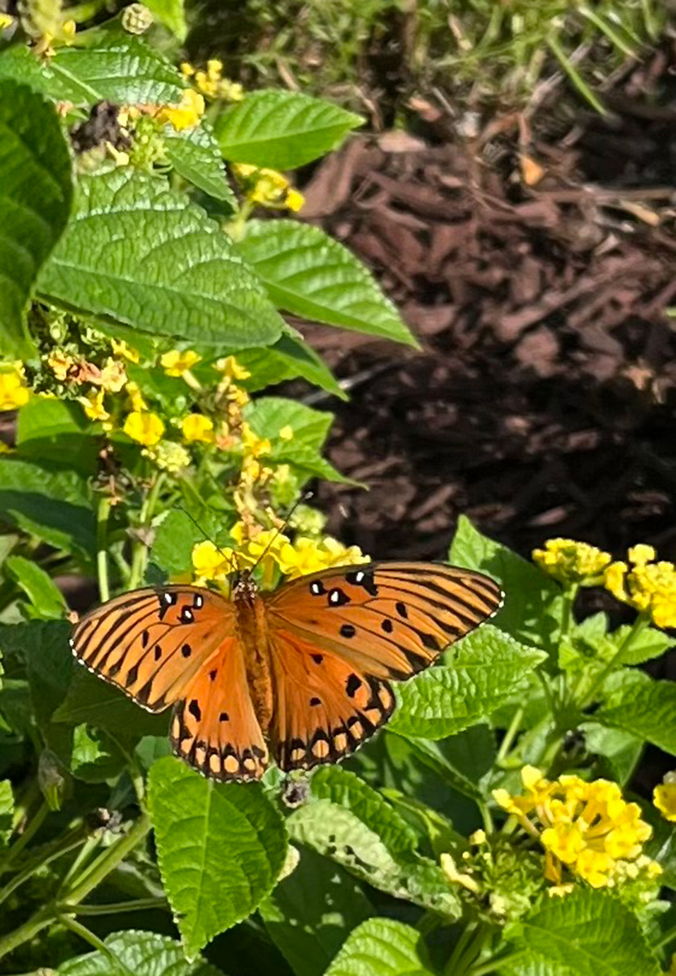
Input: Which is largest, the butterfly @ column 282, row 659 or the clump of yellow blossoms @ column 581, row 826?
Output: The butterfly.
